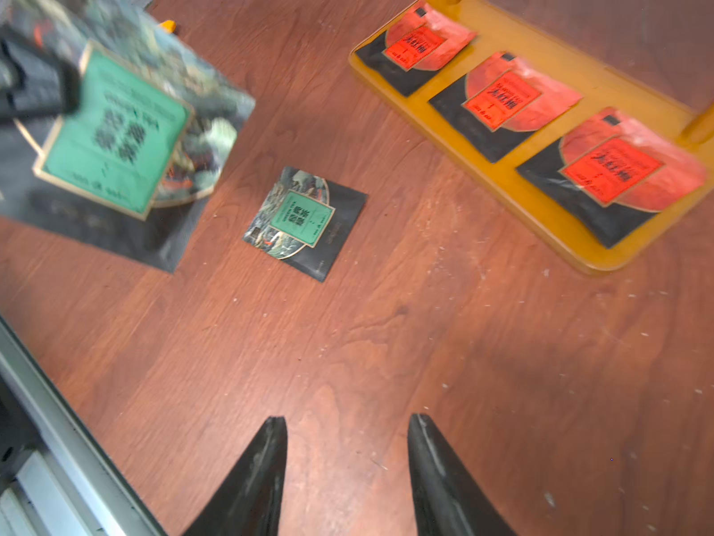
Q1. i need the depth for the point at (x=583, y=474)
A1. 178 millimetres

Q2. what is distance of the point at (x=288, y=148) to the camera
A2. 296 millimetres

Q3. I'm checking: the point at (x=447, y=420) further than 300 millimetres from the camera?
A3. No

Q4. In this picture, how far from the camera is the point at (x=437, y=229)?
A4. 241 millimetres

Q5. What is the depth value of the point at (x=209, y=75)?
A5. 127 millimetres

Q6. camera to the point at (x=547, y=377) distance pls
A6. 196 millimetres

Q7. From where this photo was taken, how far away is the point at (x=134, y=461)?
A7. 224 millimetres

Q8. Between the point at (x=547, y=377) and the point at (x=583, y=474), what's the distance?
A8. 49 millimetres

